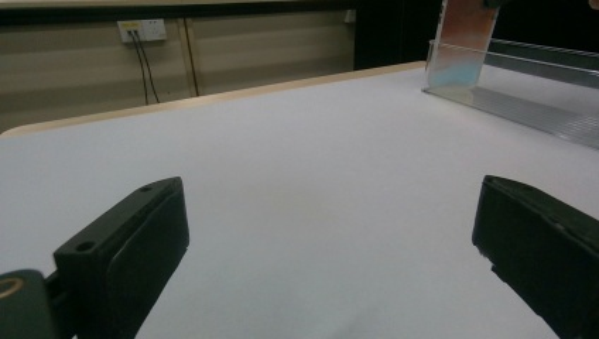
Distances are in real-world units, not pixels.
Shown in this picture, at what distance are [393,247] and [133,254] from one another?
0.17 meters

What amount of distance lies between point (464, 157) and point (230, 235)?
0.24m

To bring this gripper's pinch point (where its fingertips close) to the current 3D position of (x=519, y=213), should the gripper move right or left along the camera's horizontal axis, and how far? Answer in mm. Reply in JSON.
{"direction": "right", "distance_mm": 48}

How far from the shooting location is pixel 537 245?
0.242ft

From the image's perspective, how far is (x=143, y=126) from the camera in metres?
0.35

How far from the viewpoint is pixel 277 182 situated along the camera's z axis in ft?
0.87

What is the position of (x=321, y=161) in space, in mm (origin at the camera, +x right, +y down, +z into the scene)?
(21, -8, 295)

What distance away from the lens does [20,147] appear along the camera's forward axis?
30.8 cm

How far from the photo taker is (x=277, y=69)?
1.68 m

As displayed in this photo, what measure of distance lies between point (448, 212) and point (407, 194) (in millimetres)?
34

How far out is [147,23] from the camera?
1.22m

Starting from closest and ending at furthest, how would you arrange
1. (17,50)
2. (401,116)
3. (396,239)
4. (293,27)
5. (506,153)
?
(396,239) → (506,153) → (401,116) → (17,50) → (293,27)

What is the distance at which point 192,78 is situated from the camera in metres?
1.45

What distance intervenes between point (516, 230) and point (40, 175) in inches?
13.57

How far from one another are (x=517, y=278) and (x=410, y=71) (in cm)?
52.8

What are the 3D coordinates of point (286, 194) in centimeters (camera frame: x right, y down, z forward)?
(-1.1, 2.0, 25.3)

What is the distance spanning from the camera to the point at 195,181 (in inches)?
10.48

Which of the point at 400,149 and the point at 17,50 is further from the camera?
the point at 17,50

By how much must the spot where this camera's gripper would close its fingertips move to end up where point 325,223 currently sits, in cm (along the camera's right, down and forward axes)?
(0.9, 3.2, 10.9)

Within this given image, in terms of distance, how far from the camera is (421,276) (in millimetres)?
185

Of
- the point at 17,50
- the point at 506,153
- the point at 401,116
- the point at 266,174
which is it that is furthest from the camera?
the point at 17,50

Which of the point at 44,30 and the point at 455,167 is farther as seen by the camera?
the point at 44,30

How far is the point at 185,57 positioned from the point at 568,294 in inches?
60.29

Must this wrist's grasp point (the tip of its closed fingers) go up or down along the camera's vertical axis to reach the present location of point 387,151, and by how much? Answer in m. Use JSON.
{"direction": "up", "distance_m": 0.026}

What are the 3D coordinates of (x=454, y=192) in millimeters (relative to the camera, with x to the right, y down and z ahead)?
(129, 19, 255)

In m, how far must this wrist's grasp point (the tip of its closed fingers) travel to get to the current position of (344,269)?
0.10
